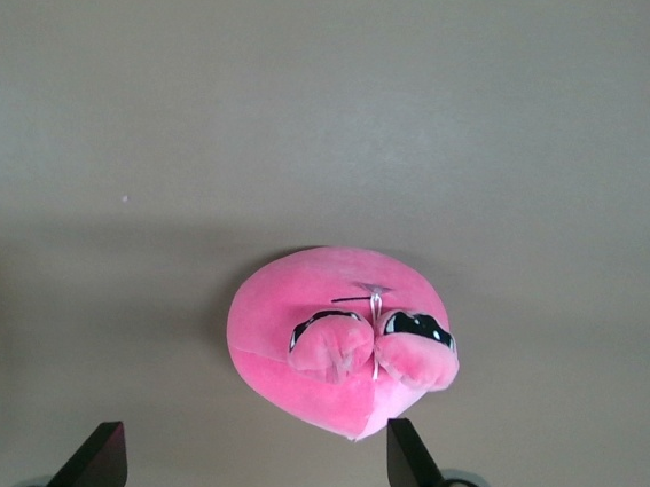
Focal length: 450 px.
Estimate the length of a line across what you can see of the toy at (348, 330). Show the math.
True size ≈ 16.4 cm
Opposite edges: (255, 390), (426, 281)
Size in pixels = √((426 - 255)² + (390 - 281)²) = 203 px
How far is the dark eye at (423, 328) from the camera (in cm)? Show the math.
True size ≈ 4.3 cm
Opposite edges: (387, 320), (450, 334)
Size in pixels = √((450 - 387)² + (334 - 320)²) = 65 px
Depth = focal length × true size / size in pixels = 450 × 4.3 / 65 = 29.8 cm
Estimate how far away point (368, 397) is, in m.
0.301
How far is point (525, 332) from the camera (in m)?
0.454
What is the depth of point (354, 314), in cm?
27.8
